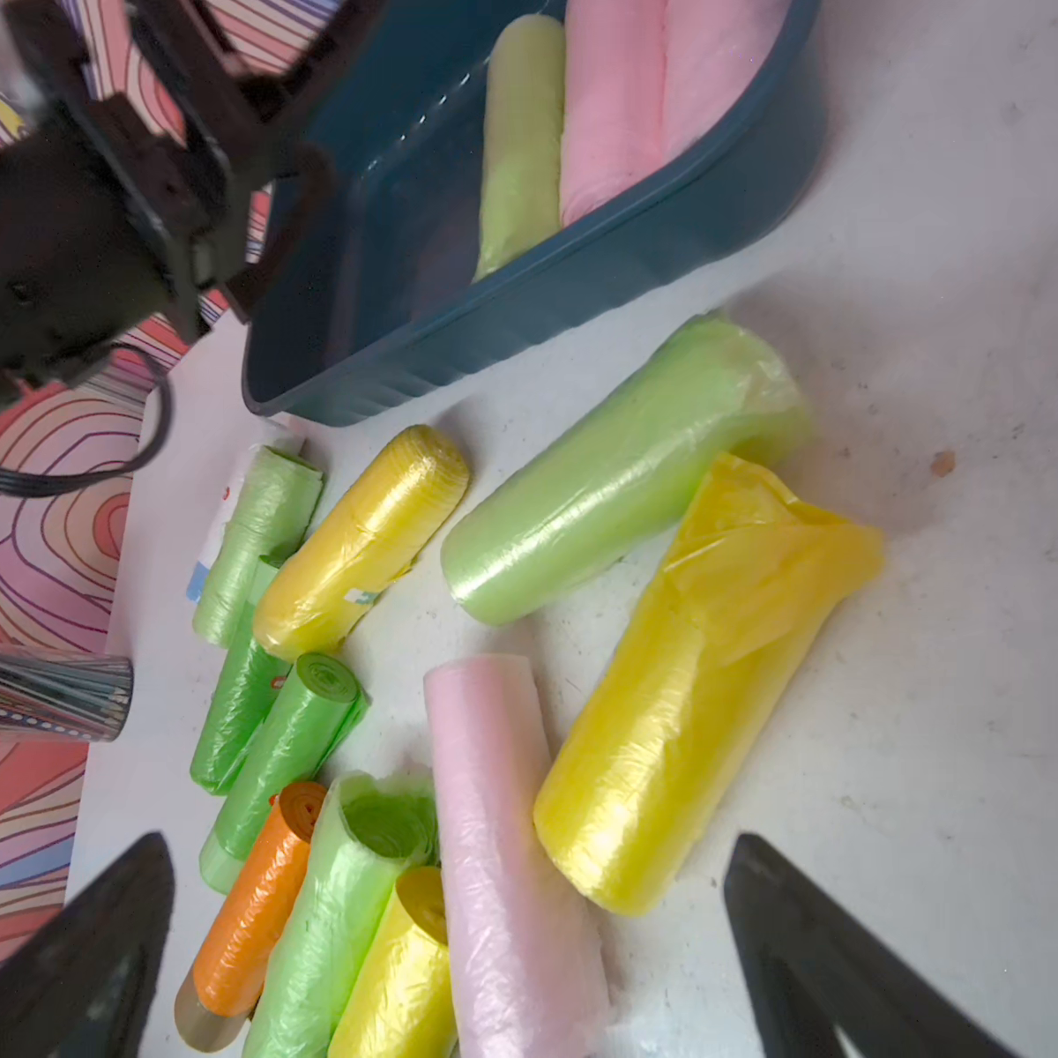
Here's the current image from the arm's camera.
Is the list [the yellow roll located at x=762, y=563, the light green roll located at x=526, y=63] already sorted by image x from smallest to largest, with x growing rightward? no
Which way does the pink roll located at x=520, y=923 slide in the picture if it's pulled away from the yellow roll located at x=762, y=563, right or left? left
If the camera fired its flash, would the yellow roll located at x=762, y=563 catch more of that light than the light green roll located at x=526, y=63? yes
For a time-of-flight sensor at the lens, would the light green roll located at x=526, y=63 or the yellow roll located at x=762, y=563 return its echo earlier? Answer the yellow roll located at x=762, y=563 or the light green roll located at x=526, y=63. the yellow roll
